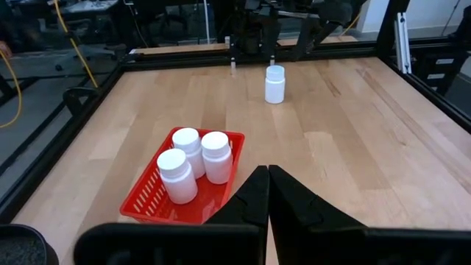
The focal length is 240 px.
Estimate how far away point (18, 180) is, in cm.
35.5
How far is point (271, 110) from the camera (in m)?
0.495
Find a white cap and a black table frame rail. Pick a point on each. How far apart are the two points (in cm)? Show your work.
White cap: at (215, 142), depth ≈ 32.0 cm
Black table frame rail: at (135, 62), depth ≈ 68.6 cm
Offset across the image ≈ 34.5 cm
Depth offset = 68.6 − 32.0 = 36.6 cm
Straight-line distance = √(offset across the image² + depth offset²) = √(34.5² + 36.6²) = 50.3 cm
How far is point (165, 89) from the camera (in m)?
0.590
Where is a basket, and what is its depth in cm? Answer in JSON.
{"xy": [148, 205], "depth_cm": 29.9}
